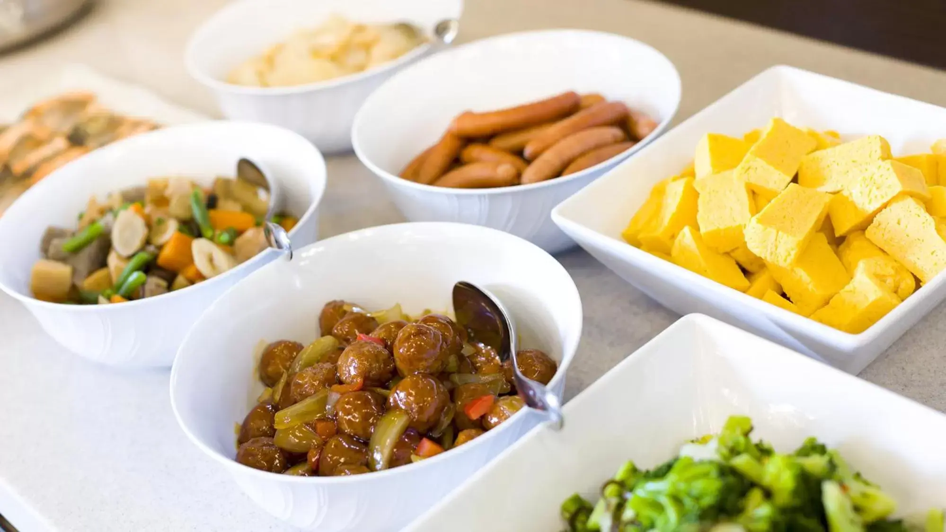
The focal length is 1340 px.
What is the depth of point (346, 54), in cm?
111.7
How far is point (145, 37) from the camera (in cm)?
140.4
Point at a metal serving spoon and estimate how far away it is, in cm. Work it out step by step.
Location: (502, 341)
Endpoints: (457, 283), (561, 426)
Size in pixels = √((561 − 457)² + (426 − 283)²) = 177 px
Real size ≈ 10.4 cm
Distance = focal length × real size / size in pixels = 1340 × 10.4 / 177 = 78.7 cm
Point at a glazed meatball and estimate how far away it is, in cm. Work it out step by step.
Location: (420, 400)
Endpoints: (397, 384), (442, 414)
Size in pixels = √((442 − 397)² + (414 − 384)²) = 54 px
Real size ≈ 2.9 cm
Distance = focal length × real size / size in pixels = 1340 × 2.9 / 54 = 72.0 cm
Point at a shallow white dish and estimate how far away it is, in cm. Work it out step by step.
Location: (499, 89)
Endpoints: (363, 162), (673, 66)
Size in pixels = √((673 − 363)² + (162 − 66)²) = 325 px
Real size ≈ 24.8 cm
Distance = focal length × real size / size in pixels = 1340 × 24.8 / 325 = 102.3 cm
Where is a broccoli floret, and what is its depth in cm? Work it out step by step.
Location: (862, 492)
Endpoints: (828, 452), (885, 517)
Size in pixels = √((885 − 828)² + (517 − 452)²) = 86 px
Real size ≈ 3.9 cm
Distance = focal length × real size / size in pixels = 1340 × 3.9 / 86 = 60.8 cm
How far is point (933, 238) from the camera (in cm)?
74.4
